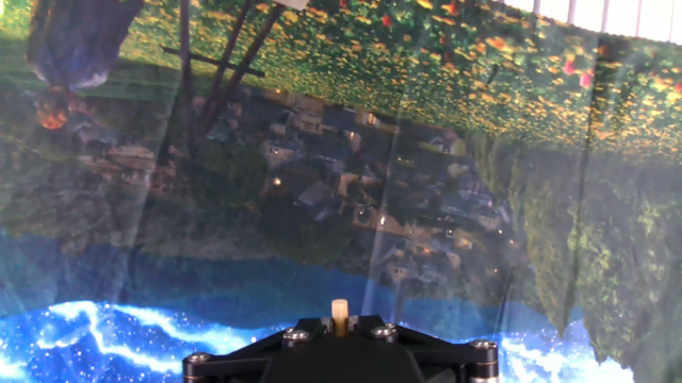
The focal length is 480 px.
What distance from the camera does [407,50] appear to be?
1.716 feet

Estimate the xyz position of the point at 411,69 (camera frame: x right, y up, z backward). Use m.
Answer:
(0.069, 0.131, -0.520)

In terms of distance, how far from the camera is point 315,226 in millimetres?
470

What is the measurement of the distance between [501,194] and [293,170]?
9.54 inches

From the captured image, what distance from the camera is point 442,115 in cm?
51.9

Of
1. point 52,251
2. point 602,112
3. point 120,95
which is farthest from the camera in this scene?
point 602,112

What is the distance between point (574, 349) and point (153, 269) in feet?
1.53

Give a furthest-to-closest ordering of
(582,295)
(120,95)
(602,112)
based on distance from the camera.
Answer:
(602,112) > (582,295) > (120,95)

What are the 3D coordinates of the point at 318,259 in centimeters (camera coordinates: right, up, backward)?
(-3.6, -8.2, -46.5)

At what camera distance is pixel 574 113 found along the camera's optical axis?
0.55 m

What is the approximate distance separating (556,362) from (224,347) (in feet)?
1.19

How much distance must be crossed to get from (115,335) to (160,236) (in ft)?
0.34

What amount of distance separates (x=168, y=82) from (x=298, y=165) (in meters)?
0.16

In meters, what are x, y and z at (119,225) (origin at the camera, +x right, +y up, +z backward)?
(-0.234, -0.044, -0.441)

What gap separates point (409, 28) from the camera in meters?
0.53

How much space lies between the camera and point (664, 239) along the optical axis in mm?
542

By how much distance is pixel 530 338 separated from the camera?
0.49m

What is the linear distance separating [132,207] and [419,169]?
0.31 metres

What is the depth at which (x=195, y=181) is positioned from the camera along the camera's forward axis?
458mm

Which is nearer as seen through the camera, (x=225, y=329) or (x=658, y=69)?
(x=225, y=329)

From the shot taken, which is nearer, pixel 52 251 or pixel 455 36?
pixel 52 251

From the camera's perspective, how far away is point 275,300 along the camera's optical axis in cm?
45.1

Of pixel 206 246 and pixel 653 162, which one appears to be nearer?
pixel 206 246
